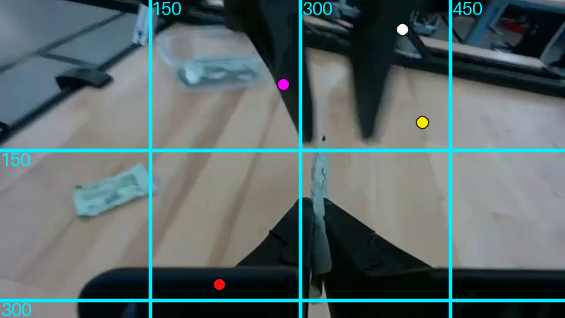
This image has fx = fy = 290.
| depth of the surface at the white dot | 0.120 metres |
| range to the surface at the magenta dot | 0.118 metres |
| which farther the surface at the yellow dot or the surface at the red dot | the surface at the yellow dot |
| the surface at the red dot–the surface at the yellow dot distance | 0.397 metres |
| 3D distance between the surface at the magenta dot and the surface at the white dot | 0.056 metres |
